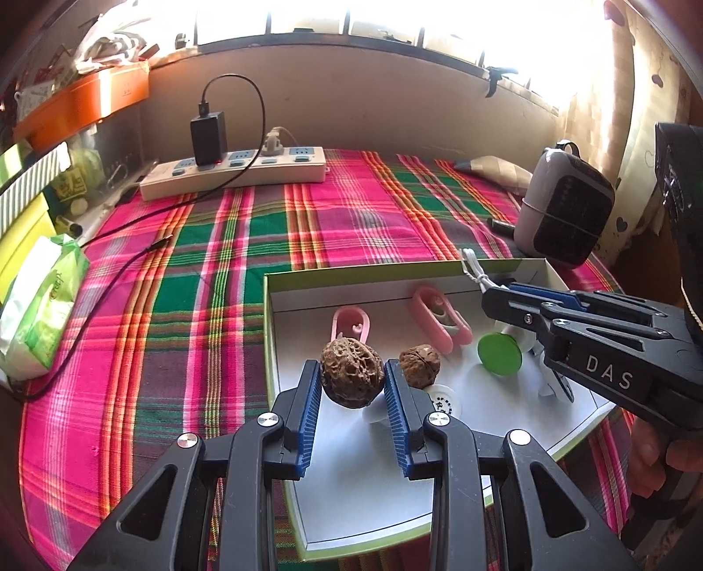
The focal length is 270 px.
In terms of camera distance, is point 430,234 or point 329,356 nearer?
point 329,356

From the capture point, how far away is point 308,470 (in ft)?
0.374

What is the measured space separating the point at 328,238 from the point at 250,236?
0.071m

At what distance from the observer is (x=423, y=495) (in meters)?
0.110

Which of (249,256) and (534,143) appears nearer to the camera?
(249,256)

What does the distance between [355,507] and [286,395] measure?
73mm

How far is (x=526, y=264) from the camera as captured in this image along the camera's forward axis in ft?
0.663

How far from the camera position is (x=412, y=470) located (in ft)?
0.207

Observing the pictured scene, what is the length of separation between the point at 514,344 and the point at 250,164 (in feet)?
1.045

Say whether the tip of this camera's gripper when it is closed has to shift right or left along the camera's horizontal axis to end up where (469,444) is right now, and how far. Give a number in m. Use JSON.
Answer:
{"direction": "right", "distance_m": 0.034}

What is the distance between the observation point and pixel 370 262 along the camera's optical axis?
0.219 meters

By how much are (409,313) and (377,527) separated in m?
0.138

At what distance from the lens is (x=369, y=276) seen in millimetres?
170

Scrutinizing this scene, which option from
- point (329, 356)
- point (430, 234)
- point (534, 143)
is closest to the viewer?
point (329, 356)

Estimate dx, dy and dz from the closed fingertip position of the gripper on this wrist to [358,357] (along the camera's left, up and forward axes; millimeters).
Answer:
(-3, 11, -24)

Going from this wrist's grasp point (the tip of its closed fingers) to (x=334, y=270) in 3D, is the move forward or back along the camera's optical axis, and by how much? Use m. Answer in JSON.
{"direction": "forward", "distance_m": 0.030}

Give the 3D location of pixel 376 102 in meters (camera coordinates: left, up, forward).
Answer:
(-0.048, 0.365, 0.406)

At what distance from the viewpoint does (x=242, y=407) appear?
0.132 meters

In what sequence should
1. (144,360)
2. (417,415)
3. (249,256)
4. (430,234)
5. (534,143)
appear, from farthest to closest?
1. (534,143)
2. (430,234)
3. (249,256)
4. (144,360)
5. (417,415)

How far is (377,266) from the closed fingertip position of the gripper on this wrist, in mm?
67

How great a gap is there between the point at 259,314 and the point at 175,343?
0.063 metres

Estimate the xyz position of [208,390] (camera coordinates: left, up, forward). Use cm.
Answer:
(8.3, -5.3, 13.6)

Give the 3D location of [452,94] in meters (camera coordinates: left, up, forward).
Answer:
(-0.200, 0.404, 0.393)

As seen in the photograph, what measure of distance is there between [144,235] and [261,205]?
5.33 inches

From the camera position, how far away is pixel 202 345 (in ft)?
0.504

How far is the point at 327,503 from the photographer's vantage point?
0.104m
